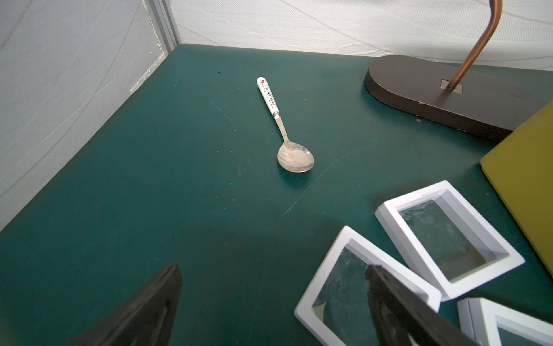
The depth of the spot at <255, 158> minus the depth of the spot at <347, 304> comes out to 78 millimeters.
Comparing the spot at <245, 297> and the spot at <349, 96>, the more distant object is the spot at <349, 96>.
The front-to-back separation from the spot at <151, 242> back to the spot at <342, 41> is 201 millimeters.
The spot at <422, 293> has a depth from the camera of 128 millimeters.
A string stretched from the spot at <245, 297> to the spot at <342, 41> would measure 407 millimeters.
